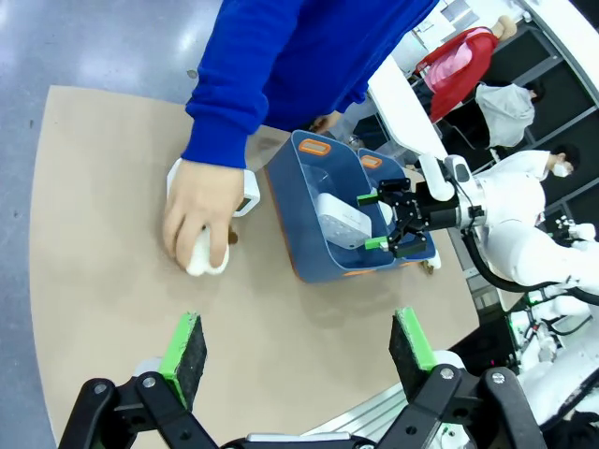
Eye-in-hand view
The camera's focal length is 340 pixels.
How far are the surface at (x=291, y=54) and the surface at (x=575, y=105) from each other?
I'd say 371.9 centimeters.

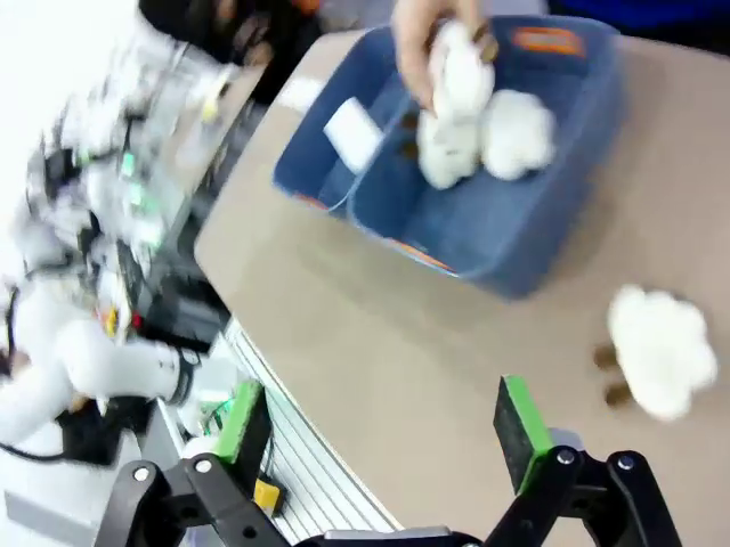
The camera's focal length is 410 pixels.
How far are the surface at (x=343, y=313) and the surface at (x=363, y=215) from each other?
I'd say 14.3 centimeters.

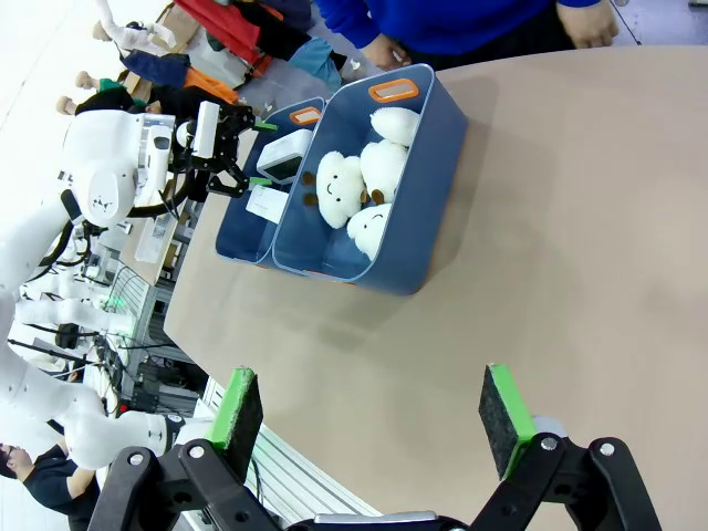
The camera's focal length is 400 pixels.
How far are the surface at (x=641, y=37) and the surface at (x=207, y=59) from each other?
I'd say 378.8 centimeters.

